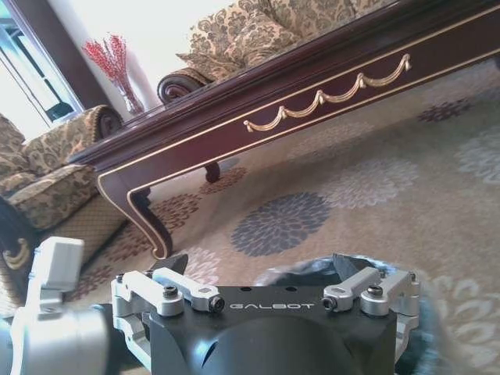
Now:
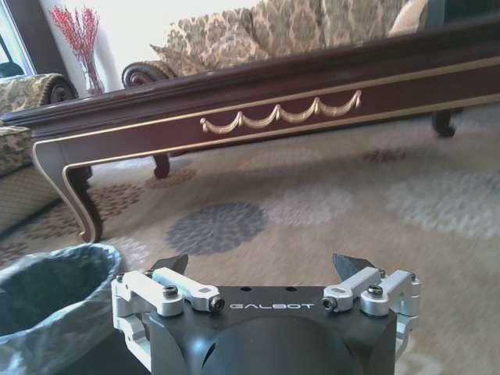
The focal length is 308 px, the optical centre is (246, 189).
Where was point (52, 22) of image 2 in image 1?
[87, 56]
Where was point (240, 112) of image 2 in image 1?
[281, 106]
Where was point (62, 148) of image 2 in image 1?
[122, 176]
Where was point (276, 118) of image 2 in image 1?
[321, 103]
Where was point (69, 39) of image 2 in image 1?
[104, 68]
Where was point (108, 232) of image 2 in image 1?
[178, 244]
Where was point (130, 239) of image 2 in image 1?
[199, 248]
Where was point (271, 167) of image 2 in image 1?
[320, 150]
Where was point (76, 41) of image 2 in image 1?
[111, 69]
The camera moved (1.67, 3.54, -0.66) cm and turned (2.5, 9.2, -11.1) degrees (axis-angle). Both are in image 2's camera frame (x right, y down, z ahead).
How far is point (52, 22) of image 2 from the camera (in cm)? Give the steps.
Match in image 1: (87, 56)
Lens distortion: small
With the camera's turn undone = (87, 56) rotated by (-2.5, -9.2, 11.1) degrees = (54, 25)
Parallax in y = 25 - 22 = 3 px, too small to triangulate
Estimated depth: about 281.4 cm
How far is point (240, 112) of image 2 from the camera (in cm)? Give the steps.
Match in image 1: (281, 106)
Lens distortion: small
With the camera's turn undone = (281, 106) rotated by (-2.5, -9.2, 11.1) degrees = (245, 124)
Parallax in y = 124 - 112 = 12 px
Pixels from centre = 124 - 189 = -65 px
Depth = (focal length * move down - pixels from centre * move ahead) / parallax = (308 * 3.54 - (-65) * (-0.66)) / 12 = (1090.32 - 42.9) / 12 = 1047.42 / 12 = 87.3 cm
